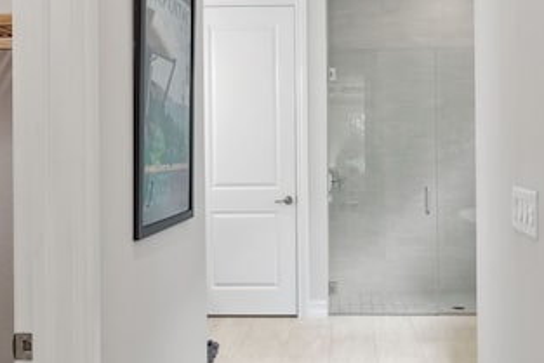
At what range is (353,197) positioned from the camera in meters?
5.85

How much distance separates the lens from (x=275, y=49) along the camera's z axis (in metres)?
5.06

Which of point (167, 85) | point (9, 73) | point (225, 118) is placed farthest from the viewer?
point (225, 118)

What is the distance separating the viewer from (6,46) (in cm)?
221

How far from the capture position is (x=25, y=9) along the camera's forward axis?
1324 millimetres

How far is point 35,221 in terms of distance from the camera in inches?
53.2

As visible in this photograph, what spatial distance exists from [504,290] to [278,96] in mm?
3218

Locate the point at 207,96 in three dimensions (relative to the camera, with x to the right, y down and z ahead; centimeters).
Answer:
(-45, -60, 509)

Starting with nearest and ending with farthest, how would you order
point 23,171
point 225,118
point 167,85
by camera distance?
point 23,171 < point 167,85 < point 225,118

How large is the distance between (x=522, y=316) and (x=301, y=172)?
10.7 feet

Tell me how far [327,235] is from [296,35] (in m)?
1.46

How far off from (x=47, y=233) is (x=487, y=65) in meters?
1.44

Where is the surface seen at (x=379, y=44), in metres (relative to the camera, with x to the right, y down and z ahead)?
(0.88, -1.12, 5.78)

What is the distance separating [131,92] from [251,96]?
3366 millimetres

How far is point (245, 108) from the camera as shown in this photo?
5.09 metres

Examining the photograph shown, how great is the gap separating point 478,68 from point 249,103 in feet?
9.50

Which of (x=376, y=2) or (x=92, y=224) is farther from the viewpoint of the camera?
(x=376, y=2)

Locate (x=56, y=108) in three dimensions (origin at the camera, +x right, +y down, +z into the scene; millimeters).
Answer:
(-392, -135, 1340)

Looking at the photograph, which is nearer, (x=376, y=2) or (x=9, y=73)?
(x=9, y=73)

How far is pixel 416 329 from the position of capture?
4.84m

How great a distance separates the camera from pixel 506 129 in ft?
6.51

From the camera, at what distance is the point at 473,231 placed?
18.9ft

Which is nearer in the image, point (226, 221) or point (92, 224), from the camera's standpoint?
point (92, 224)
